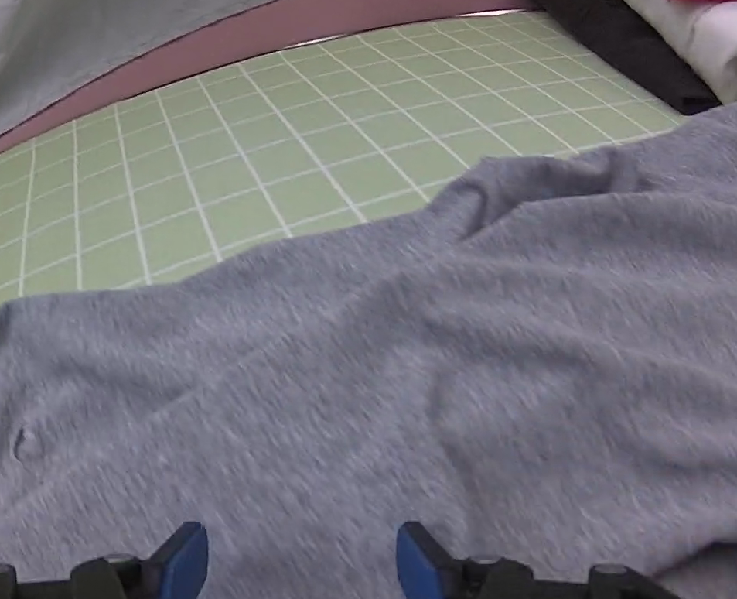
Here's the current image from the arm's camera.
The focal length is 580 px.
does the pale printed sheet at (x=24, y=9) sit further than 240 mm away from the lens
(yes/no) Answer: Yes
How much distance separates the camera from the grey shorts at (x=372, y=357)? Answer: Around 222 mm
Identify whichever of the surface at (x=9, y=399) and the surface at (x=175, y=135) lies farther from the camera. Answer: The surface at (x=175, y=135)
